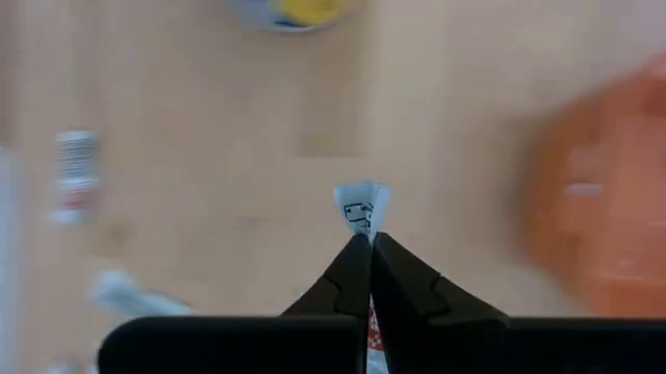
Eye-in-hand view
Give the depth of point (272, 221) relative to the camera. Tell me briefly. Roughly 22.9 centimetres from the viewpoint.
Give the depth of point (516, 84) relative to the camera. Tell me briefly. Roughly 22.6 centimetres from the viewpoint.
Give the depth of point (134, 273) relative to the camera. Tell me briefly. Roughly 22.9 centimetres from the viewpoint.
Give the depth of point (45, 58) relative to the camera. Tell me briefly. Roughly 21.9 centimetres from the viewpoint.
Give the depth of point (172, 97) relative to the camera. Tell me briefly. Roughly 22.2 centimetres from the viewpoint.
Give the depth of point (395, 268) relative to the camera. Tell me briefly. Roughly 7.8 centimetres from the viewpoint.
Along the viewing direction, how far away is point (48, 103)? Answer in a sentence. Point (48, 103) sits about 22.0 centimetres away.
